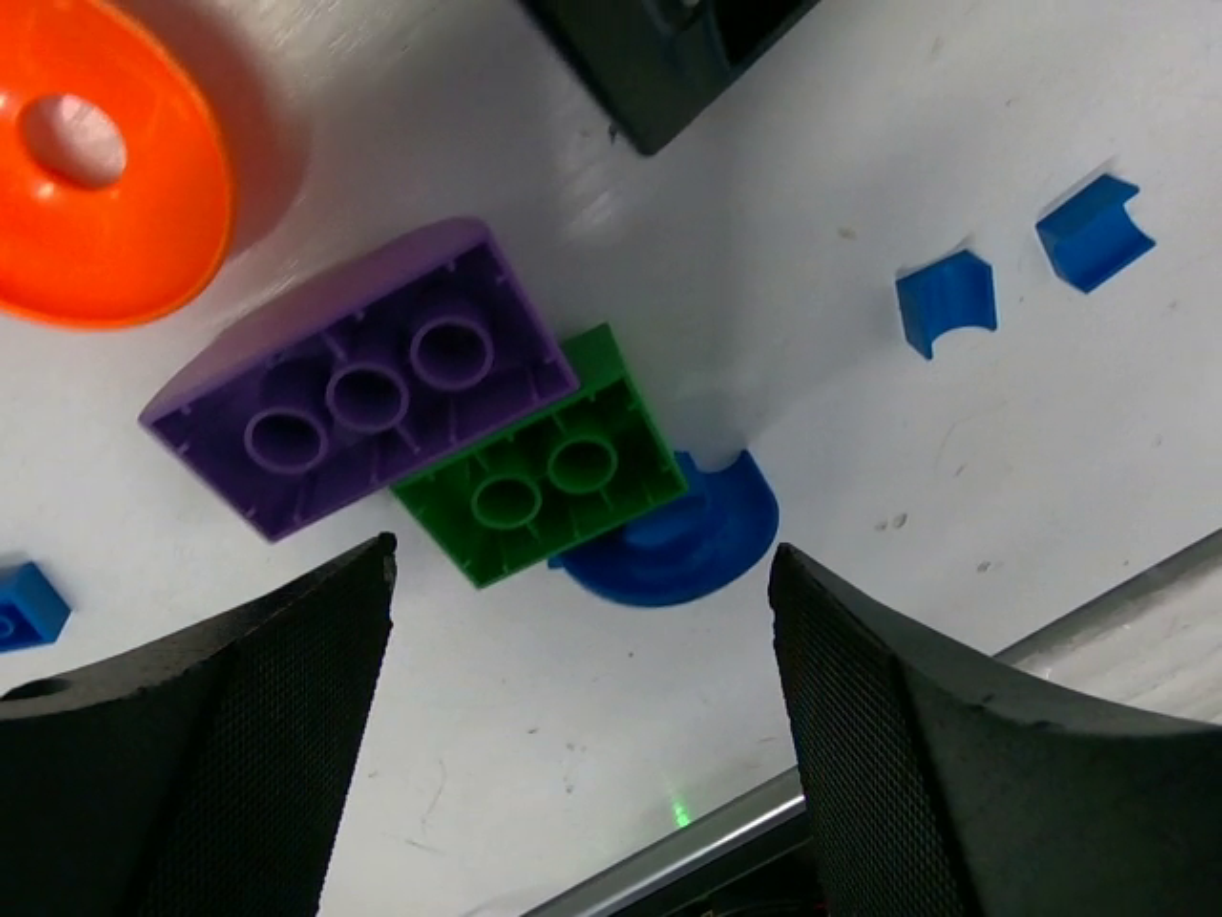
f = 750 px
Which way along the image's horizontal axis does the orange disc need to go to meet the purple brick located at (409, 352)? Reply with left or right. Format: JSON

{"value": "right"}

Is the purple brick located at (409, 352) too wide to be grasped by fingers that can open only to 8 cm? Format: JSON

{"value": false}

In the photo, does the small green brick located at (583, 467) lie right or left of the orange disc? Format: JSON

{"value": "right"}

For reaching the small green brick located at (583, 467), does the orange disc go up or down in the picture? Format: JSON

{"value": "down"}

